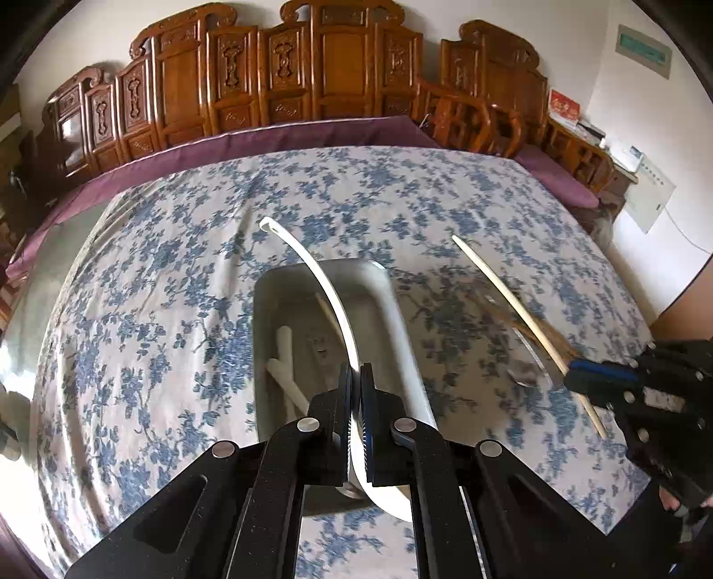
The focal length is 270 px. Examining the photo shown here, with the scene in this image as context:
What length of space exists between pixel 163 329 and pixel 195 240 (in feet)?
0.49

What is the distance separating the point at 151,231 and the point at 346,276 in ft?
1.17

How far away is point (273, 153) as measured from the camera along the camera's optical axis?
50.9 centimetres

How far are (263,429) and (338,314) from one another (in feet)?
0.34

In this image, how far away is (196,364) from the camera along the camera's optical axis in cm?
24.0

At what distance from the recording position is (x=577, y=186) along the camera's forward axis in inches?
33.04

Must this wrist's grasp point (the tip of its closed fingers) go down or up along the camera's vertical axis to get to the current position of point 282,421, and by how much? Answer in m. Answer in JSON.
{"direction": "down", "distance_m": 0.066}

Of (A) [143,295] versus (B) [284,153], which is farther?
(B) [284,153]

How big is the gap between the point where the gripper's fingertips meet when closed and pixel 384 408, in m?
0.04

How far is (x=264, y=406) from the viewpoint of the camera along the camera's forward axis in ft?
0.63

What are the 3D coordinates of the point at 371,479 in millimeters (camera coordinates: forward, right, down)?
(67, 4, 50)

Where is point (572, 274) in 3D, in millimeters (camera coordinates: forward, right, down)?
(359, 369, -49)

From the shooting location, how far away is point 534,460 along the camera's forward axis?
19.9cm

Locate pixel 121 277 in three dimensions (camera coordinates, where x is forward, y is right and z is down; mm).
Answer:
(298, -352, -39)

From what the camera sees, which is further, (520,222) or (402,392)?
(520,222)

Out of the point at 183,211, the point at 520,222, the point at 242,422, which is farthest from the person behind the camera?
the point at 520,222

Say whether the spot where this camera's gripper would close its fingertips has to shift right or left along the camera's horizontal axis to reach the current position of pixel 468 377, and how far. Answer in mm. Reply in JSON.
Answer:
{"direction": "right", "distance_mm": 113}

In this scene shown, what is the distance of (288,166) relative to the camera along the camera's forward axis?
47.3cm

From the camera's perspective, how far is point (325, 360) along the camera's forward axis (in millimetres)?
252

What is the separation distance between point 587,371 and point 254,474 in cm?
18.6

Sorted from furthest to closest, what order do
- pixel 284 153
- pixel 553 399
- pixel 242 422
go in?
pixel 284 153 > pixel 553 399 > pixel 242 422

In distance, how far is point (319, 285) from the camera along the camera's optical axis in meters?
0.28

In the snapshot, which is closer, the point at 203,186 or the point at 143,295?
the point at 143,295

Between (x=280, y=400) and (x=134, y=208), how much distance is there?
49.4 cm

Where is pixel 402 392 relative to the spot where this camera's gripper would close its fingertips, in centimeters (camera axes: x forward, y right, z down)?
(11.0, 4.3, 4.7)

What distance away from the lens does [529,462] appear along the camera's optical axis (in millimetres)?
198

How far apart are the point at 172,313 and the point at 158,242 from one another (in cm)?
15.7
